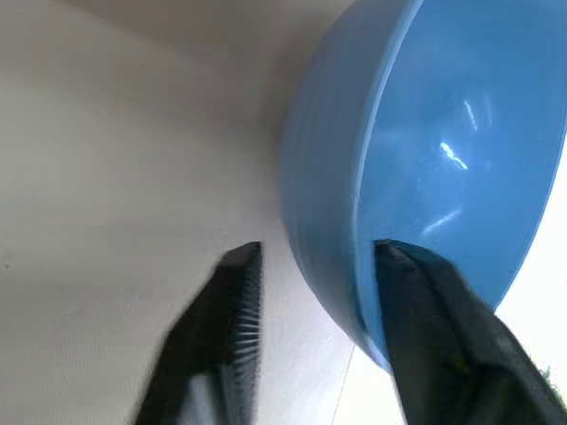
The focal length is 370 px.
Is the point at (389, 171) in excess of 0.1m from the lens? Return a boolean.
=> true
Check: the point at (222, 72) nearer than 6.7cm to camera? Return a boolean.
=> false
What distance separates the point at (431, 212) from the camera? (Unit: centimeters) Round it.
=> Looking through the camera, the point at (431, 212) is about 17cm away.
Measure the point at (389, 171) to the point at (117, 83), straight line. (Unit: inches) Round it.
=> Measured point to point, the point at (389, 171) and the point at (117, 83) are 5in apart.
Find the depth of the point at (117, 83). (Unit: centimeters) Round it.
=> Looking through the camera, the point at (117, 83) is about 9cm away.
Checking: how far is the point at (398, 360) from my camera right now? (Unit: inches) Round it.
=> The point at (398, 360) has a depth from the camera of 3in.
